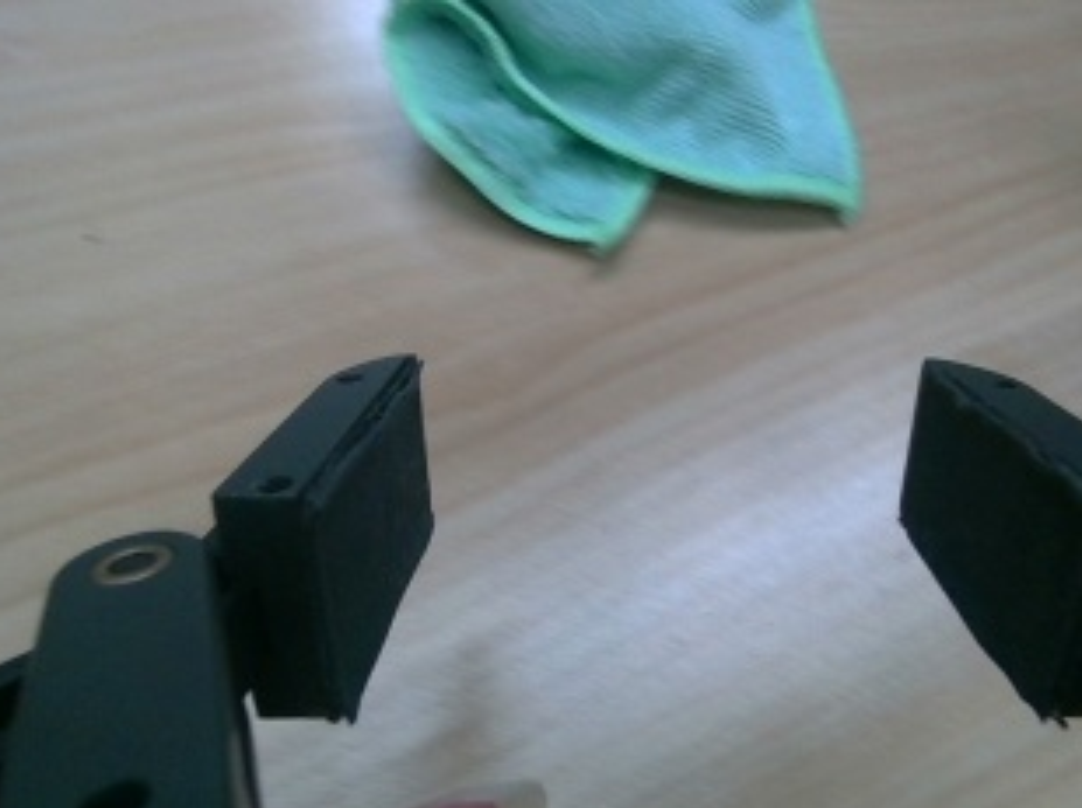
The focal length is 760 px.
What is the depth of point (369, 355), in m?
0.17
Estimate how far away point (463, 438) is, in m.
0.16
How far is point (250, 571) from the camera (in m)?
0.07
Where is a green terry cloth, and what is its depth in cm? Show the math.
Pixel: (572, 96)
Opposite edges: (414, 124), (845, 124)
Apparent size = 845 - 414 = 431 px
Actual size ≈ 11.8 cm
Depth = focal length · actual size / apparent size = 760 · 11.8 / 431 = 20.8 cm
